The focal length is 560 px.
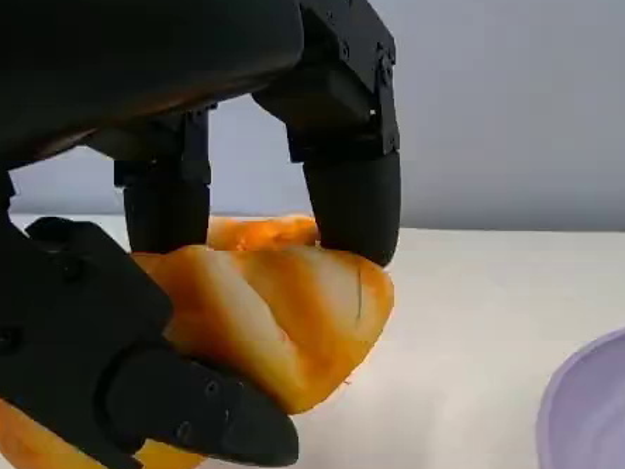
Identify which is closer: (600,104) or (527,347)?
(527,347)

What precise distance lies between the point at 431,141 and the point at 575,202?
0.121m

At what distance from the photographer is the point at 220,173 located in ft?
1.647

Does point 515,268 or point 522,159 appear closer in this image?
point 515,268

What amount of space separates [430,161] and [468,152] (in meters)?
0.031

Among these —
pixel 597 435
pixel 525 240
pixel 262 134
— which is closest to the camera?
pixel 597 435

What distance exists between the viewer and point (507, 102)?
0.416 metres

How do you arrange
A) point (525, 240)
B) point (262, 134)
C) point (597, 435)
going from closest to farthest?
point (597, 435) → point (525, 240) → point (262, 134)

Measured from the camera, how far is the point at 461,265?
36.5 cm

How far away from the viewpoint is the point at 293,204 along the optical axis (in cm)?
49.8

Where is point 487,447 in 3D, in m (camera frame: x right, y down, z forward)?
(0.061, 0.074, 0.196)

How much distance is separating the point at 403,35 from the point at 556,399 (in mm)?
316

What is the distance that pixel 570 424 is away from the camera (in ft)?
0.575

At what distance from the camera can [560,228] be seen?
44.2cm

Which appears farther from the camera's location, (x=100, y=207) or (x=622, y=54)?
(x=100, y=207)

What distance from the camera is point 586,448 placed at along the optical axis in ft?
0.567

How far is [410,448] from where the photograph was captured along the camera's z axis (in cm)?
19.8

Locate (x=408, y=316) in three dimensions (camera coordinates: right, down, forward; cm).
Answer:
(5.1, 4.3, 29.8)

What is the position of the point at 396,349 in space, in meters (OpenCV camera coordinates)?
(0.039, 0.054, 0.264)

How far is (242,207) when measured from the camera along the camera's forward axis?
0.512 meters

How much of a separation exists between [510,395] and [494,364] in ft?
0.078

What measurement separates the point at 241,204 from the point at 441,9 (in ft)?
0.785
